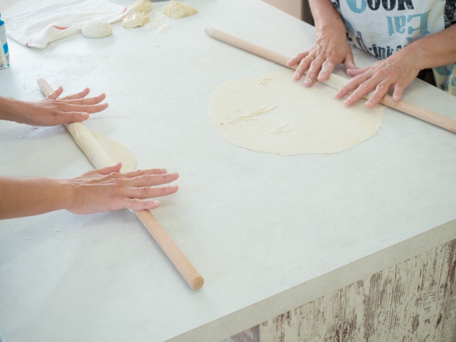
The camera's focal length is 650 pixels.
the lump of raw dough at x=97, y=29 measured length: 0.08 m
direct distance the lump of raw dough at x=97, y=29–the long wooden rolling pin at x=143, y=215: 0.83 m
